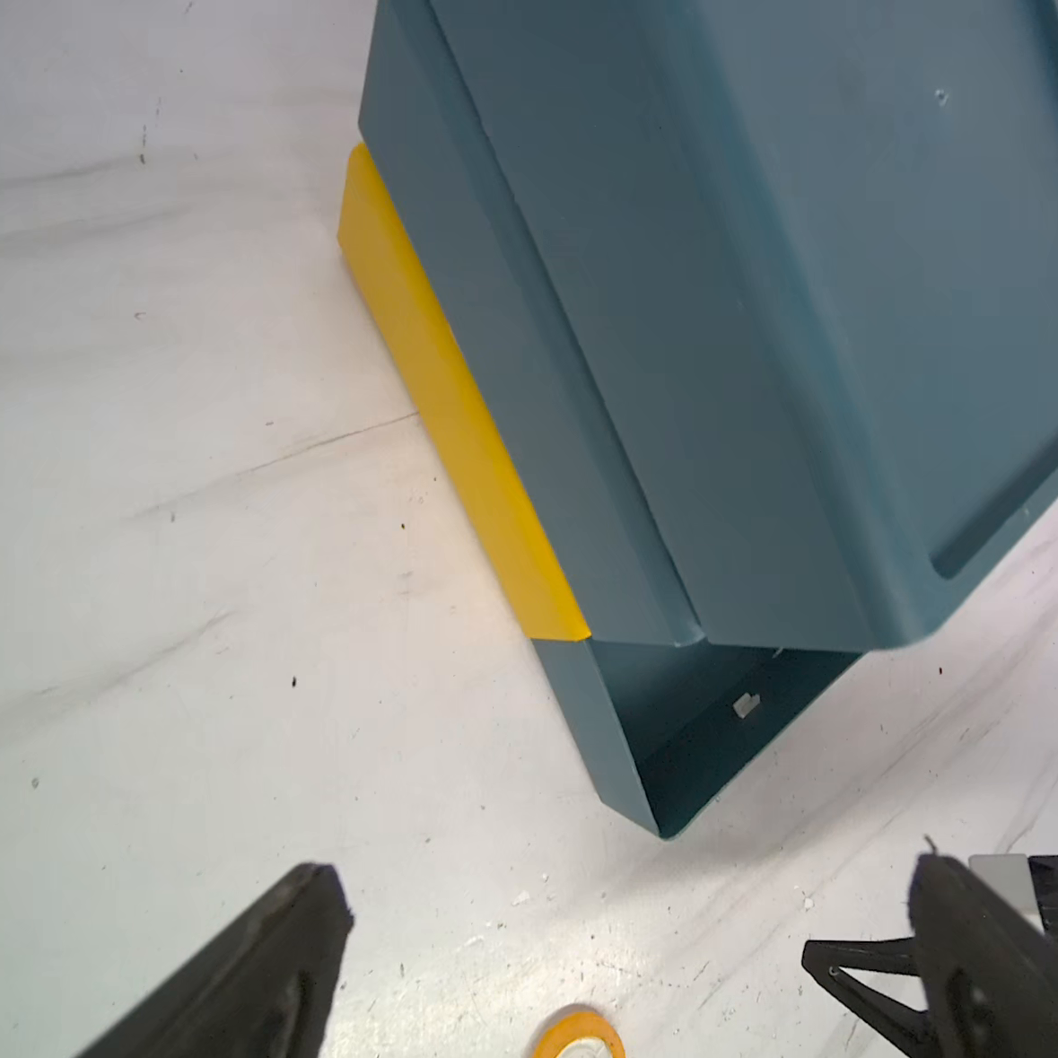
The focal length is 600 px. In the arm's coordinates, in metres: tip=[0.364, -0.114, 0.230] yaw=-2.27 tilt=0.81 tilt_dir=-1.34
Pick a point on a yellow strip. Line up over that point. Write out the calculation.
Yellow strip: at (384, 263)
Going straight down, the gripper lands at: (354, 725)
Error right in the picture ≈ -0.007 m (measured parallel to the ground, though from here the point appears right of the landing spot)
Error up in the picture ≈ 0.181 m
Picture right, in the arm's axes = (cos(yaw), sin(yaw)) = (cos(-2.27), sin(-2.27)) = (-0.644, -0.765)
Picture up, in the arm's axes = (-sin(yaw), cos(yaw)) = (0.765, -0.644)
Move = error right · picture right + error up · picture up = -0.007 · (-0.644, -0.765) + 0.181 · (0.765, -0.644) = (0.143, -0.111) m
New position = tip + move = (0.364, -0.114) + (0.143, -0.111) = (0.507, -0.225) m
Length of the move = √(0.143² + (-0.111)²) = 0.181 m
Already lined up (within 0.02 m)? 0.181 ≥ 0.02, so no
